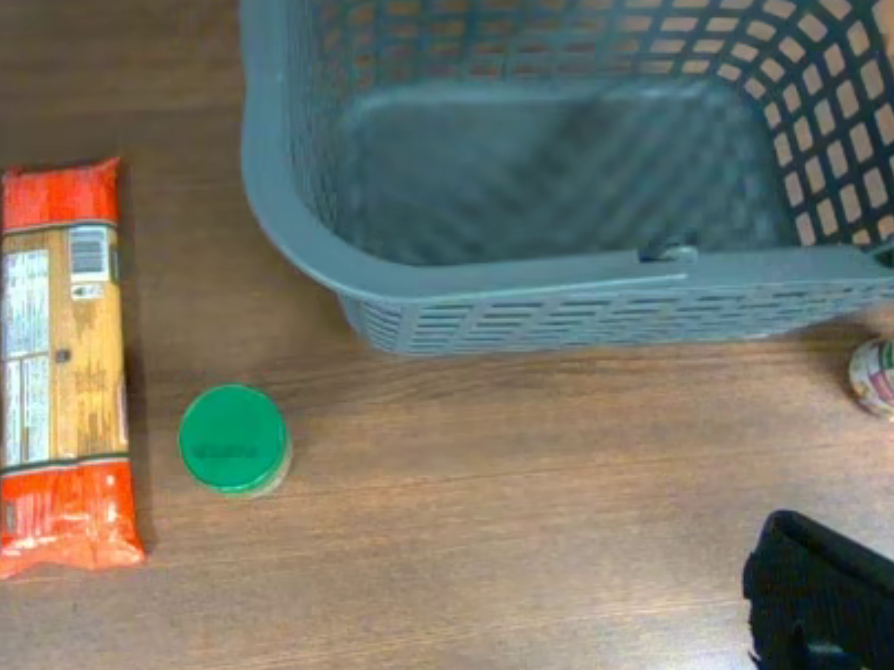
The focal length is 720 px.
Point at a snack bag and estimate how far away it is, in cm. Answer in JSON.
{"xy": [65, 474], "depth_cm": 48.6}
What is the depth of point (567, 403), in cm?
54.9
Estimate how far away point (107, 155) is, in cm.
59.8
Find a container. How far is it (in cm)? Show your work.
Position in the image: (237, 452)
Edge pixels: (235, 385), (235, 496)
Size in the image = 496 − 385 = 111 px
Physical size ≈ 6.8 cm
Distance from the camera = focal length × physical size / size in the image = 720 × 6.8 / 111 = 44.1 cm
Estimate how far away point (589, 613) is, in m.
0.501
